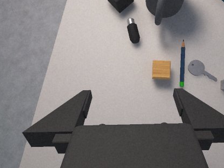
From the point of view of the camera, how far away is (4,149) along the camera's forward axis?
1.385m

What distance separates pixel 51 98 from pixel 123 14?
211mm

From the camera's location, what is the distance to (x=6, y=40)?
1.460m

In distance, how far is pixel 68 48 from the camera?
31.7cm

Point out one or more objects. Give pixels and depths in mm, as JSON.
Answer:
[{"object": "block", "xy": [161, 69], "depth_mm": 247}, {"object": "key", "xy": [199, 69], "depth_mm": 256}, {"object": "pencil", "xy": [182, 65], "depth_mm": 260}, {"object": "plug", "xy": [133, 30], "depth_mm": 271}]

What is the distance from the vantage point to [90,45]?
30.8cm

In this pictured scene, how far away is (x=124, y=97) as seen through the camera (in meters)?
0.287

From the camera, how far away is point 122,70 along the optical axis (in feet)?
0.953

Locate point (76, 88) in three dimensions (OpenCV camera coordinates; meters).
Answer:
(-0.064, 0.007, 0.308)

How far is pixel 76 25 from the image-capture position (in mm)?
317

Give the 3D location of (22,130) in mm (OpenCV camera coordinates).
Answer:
(-673, 343, 1364)

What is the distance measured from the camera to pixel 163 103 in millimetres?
271
